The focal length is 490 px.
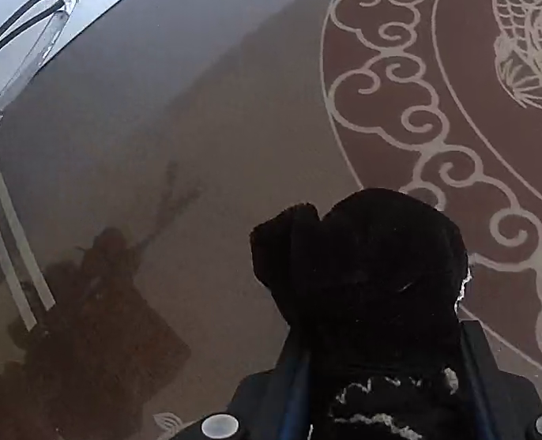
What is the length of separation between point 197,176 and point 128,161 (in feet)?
0.134

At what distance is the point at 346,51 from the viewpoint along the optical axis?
21.2cm

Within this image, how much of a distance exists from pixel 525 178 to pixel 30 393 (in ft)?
0.705

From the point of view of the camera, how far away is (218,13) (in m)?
0.255

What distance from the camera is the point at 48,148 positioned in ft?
0.802

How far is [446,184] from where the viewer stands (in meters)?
0.166

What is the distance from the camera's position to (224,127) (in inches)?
8.27

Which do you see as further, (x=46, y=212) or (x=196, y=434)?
(x=46, y=212)

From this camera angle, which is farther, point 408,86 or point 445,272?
point 408,86

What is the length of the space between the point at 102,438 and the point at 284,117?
0.147 metres

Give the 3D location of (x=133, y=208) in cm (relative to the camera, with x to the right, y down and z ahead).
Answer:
(-6.0, -0.4, 20.4)

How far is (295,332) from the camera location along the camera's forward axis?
0.112 m

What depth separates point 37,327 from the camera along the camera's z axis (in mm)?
192

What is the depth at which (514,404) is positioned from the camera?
0.255 ft

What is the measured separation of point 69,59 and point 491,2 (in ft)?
0.820

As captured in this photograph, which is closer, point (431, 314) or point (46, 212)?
point (431, 314)

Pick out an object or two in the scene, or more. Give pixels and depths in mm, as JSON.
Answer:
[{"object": "black cloth", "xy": [365, 292], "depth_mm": 105}]

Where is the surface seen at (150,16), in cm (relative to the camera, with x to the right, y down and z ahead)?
(-7.9, -12.3, 27.6)
